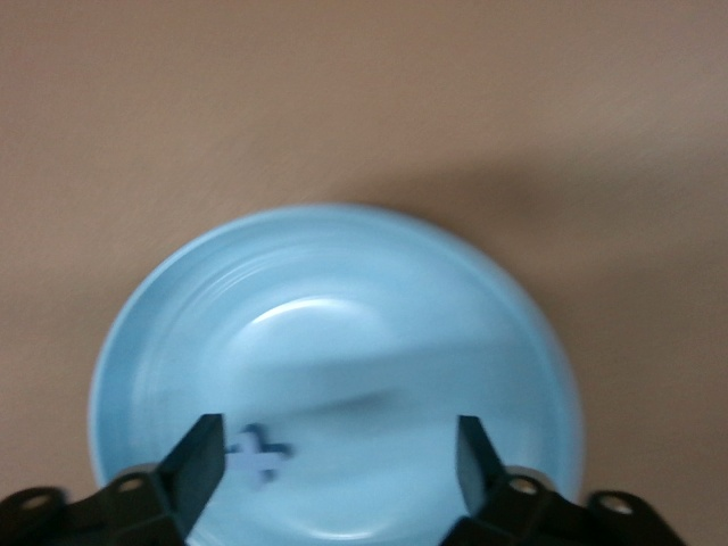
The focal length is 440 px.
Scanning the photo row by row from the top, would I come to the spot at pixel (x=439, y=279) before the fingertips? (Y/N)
Y.
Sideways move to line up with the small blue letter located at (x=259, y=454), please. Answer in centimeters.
3.8 cm to the left.
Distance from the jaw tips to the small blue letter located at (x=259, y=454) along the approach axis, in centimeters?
3.0 cm.
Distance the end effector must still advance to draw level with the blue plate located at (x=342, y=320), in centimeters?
3.2 cm.
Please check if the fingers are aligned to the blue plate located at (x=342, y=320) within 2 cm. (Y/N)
N.
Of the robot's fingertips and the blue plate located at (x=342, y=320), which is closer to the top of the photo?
The blue plate located at (x=342, y=320).
